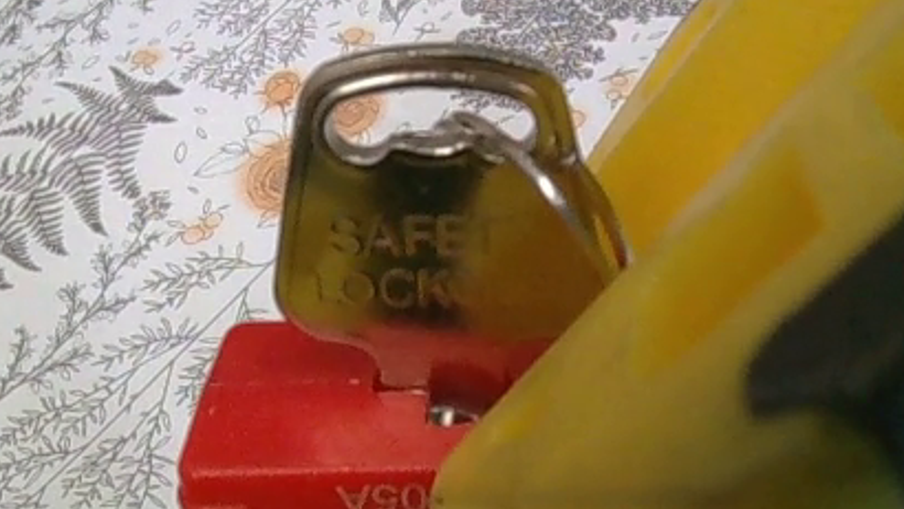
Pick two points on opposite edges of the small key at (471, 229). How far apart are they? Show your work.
Actual size ~ 2.5 cm
Edges: (285, 202), (624, 252)
Size in pixels = sqrt((624 - 285)**2 + (252 - 202)**2) = 343 px
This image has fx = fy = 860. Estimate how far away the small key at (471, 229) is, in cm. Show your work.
Depth = focal length * actual size / size in pixels = 860 * 2.5 / 343 = 6.3 cm
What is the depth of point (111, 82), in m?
0.423
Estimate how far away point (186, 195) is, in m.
0.372
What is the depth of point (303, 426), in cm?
6.3
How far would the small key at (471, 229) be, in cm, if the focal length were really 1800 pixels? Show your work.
Depth = focal length * actual size / size in pixels = 1800 * 2.5 / 343 = 13.1 cm
